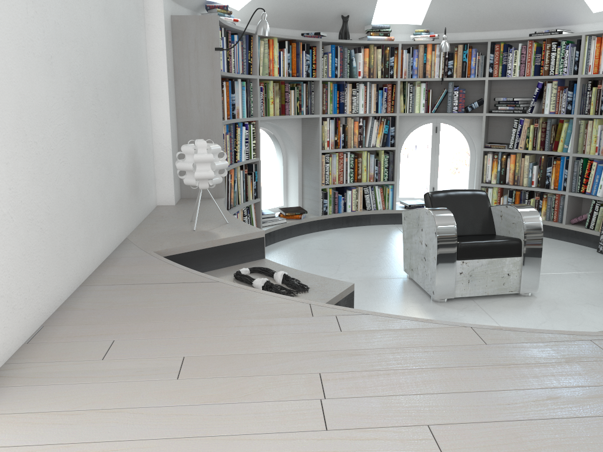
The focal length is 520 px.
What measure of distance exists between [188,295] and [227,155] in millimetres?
2377

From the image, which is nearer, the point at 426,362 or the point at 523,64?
the point at 426,362

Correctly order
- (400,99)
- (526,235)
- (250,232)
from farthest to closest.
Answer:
(400,99) > (526,235) > (250,232)

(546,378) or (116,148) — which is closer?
(546,378)

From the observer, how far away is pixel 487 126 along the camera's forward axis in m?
5.91

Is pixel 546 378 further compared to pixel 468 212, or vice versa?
pixel 468 212

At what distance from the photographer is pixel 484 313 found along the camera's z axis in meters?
3.60

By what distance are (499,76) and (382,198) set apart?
71.0 inches

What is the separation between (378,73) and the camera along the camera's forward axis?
573 cm

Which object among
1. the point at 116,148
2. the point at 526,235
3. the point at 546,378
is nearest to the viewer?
the point at 546,378

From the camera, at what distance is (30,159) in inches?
69.3

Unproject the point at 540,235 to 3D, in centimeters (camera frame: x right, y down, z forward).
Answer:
(174, 18, 380)

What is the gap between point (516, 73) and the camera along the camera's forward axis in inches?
216

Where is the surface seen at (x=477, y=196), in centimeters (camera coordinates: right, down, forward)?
(143, -11, 426)

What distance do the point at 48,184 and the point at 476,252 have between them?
2.88 m

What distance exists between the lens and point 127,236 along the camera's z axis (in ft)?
9.72

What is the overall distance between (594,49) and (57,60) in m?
4.80

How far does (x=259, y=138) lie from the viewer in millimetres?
4929

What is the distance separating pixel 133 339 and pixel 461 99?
493 centimetres

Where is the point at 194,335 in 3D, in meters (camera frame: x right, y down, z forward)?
(-0.36, 0.42, 1.73)

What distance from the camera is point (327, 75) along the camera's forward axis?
5.56m

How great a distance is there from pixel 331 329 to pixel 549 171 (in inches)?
176

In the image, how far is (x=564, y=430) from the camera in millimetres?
1228
